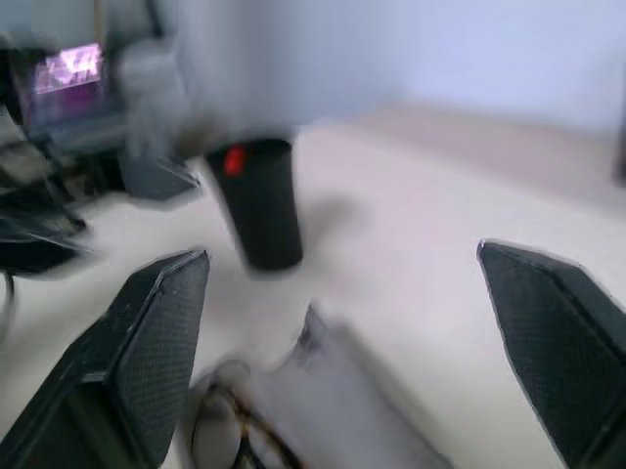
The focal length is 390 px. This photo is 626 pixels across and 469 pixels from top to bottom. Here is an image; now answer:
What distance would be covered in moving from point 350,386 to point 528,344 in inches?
7.25

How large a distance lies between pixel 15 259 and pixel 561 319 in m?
0.166

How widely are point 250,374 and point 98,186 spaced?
0.157m

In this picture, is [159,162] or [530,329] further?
[159,162]

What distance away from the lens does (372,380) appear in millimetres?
247

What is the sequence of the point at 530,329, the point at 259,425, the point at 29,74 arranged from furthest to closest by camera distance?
the point at 259,425 → the point at 29,74 → the point at 530,329

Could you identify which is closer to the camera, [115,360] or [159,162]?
[115,360]

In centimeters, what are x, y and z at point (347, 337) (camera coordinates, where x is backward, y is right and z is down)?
(-28.0, 2.8, 7.5)

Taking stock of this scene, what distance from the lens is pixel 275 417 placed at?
0.240 meters

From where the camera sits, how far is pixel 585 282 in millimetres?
70

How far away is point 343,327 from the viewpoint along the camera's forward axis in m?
0.288

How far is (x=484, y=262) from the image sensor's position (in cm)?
10.0

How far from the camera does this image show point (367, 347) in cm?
27.0

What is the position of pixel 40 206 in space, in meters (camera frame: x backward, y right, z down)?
(-0.190, -0.134, -0.014)

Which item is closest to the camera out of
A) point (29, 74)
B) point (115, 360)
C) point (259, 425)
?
point (115, 360)

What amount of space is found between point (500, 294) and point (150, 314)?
0.077m

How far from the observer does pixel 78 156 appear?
0.202 meters

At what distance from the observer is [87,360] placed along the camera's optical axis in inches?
2.31

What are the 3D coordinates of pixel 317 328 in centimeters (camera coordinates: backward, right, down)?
(-29.2, 0.6, 7.2)

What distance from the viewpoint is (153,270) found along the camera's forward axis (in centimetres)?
7.8

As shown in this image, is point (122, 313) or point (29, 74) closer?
point (122, 313)

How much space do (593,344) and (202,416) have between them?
233mm

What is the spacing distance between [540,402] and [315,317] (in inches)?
9.19
